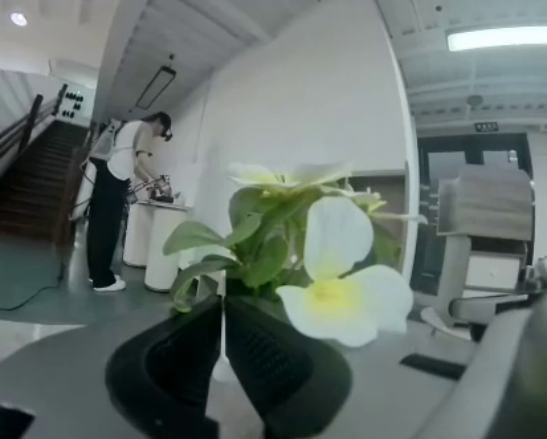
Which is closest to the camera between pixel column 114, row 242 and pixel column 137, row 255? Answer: pixel column 114, row 242
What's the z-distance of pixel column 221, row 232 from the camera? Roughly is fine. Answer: 5 feet
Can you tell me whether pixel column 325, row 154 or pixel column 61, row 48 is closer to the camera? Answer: pixel column 325, row 154
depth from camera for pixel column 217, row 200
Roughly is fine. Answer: 5 feet
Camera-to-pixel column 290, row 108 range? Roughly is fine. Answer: 4 feet
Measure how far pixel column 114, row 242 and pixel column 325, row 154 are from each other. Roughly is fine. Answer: 5 feet
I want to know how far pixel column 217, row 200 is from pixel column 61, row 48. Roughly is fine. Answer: 18 feet
